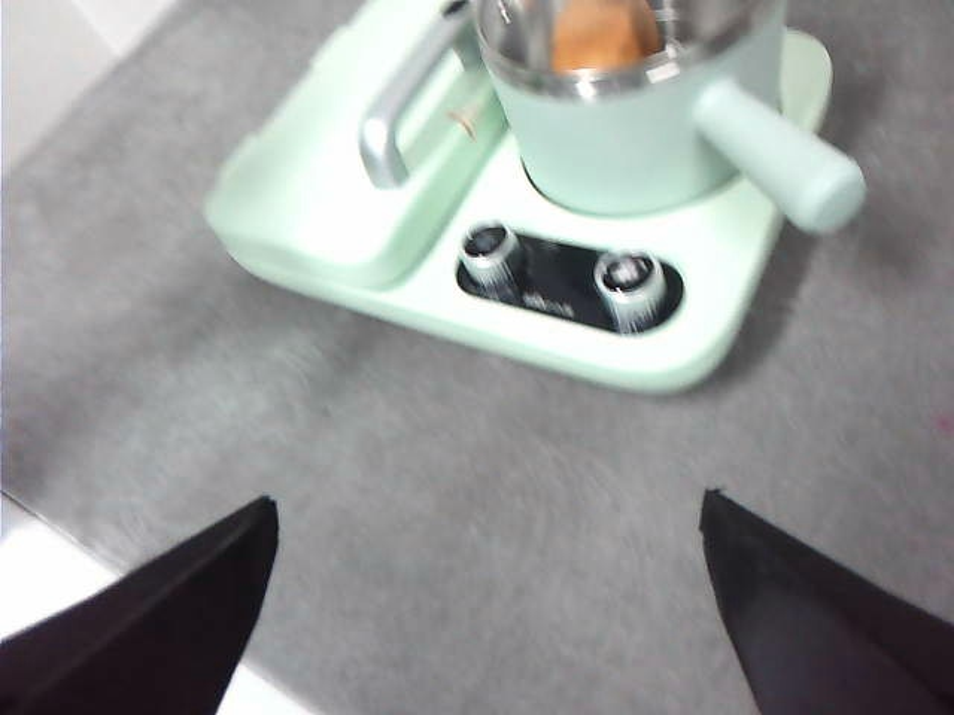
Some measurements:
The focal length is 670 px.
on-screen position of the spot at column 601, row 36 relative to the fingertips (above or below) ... above
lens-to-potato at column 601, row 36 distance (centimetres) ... 33.9
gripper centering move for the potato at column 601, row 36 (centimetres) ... right: 5.6; up: 9.9
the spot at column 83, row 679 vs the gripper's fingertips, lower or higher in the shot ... lower
